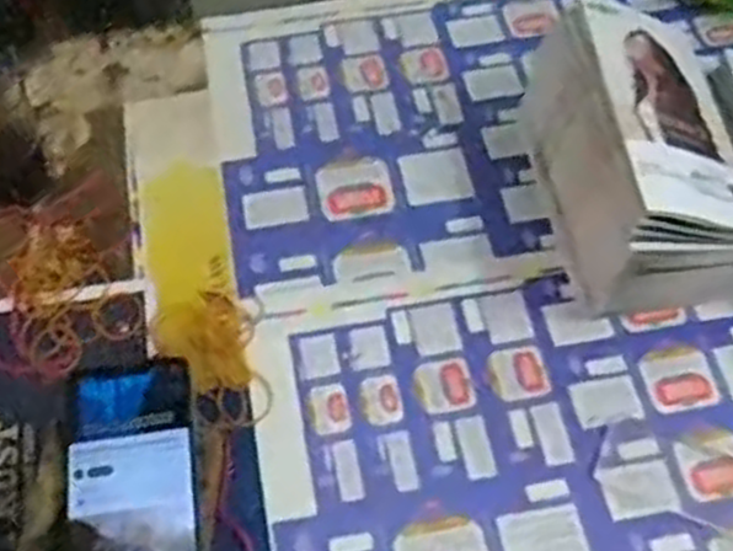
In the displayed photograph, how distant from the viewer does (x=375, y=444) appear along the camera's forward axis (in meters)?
0.604

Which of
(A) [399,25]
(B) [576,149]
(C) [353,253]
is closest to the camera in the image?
(B) [576,149]

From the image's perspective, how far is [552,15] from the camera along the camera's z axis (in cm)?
80.2

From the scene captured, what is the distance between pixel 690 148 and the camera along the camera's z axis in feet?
1.999

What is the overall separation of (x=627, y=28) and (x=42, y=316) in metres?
0.443

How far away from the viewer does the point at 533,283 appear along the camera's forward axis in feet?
2.172

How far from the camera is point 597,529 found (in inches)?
22.72

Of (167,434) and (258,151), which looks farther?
(258,151)

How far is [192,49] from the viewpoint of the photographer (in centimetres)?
78.1

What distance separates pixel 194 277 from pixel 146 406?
0.132m

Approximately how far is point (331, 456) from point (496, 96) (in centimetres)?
31.4

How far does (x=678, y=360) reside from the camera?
2.082 feet

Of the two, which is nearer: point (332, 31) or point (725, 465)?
point (725, 465)

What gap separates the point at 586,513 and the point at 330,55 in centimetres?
40.9

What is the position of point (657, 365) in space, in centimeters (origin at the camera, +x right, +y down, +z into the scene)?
(18.9, 5.9, 63.3)

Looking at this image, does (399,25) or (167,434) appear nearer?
(167,434)

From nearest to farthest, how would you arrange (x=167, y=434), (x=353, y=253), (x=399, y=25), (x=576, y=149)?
(x=167, y=434)
(x=576, y=149)
(x=353, y=253)
(x=399, y=25)

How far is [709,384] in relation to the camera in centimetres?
62.3

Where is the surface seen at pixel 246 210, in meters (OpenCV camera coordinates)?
(-0.087, -0.047, 0.694)

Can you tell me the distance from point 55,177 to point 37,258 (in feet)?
0.229

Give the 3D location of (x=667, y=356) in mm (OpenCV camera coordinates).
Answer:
(197, 53, 636)

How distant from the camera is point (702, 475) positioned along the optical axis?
0.591 meters

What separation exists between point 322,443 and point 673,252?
246 millimetres
